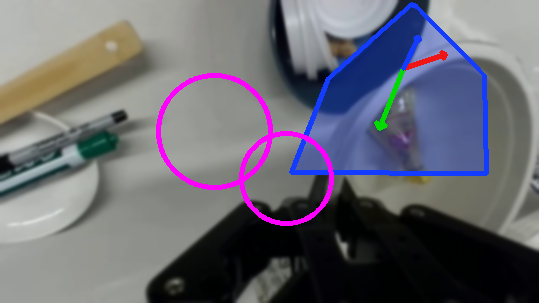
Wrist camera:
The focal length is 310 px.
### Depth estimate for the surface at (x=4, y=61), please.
22.8cm

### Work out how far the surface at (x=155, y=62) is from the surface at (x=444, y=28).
36.6cm

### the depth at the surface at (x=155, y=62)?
27.5cm

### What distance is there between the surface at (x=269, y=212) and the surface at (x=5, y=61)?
24.2cm

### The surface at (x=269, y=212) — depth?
11.8cm

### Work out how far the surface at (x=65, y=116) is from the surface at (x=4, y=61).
5.5cm

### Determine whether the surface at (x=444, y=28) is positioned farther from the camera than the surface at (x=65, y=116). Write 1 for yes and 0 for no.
1

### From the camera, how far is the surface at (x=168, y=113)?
29.8cm

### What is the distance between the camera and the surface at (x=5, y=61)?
22.9cm

